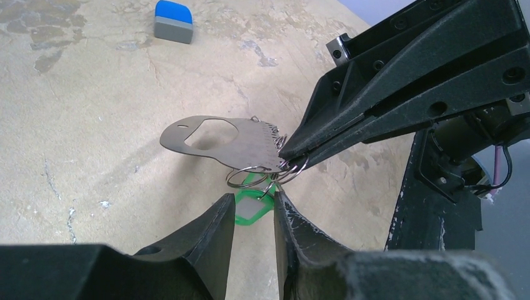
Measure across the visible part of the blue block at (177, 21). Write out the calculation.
True span ≈ 4.1 cm
Endpoints: (155, 18), (192, 24)
Span in pixels = √((192 − 155)² + (24 − 18)²) = 37 px
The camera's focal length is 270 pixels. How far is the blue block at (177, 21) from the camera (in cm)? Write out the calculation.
Depth = focal length × true span / span in pixels = 270 × 4.1 / 37 = 29.9 cm
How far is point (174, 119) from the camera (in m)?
0.266
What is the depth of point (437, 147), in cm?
40.5
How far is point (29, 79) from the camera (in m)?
0.228
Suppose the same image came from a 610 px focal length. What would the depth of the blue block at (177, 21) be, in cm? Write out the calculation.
Depth = focal length × true span / span in pixels = 610 × 4.1 / 37 = 67.6 cm
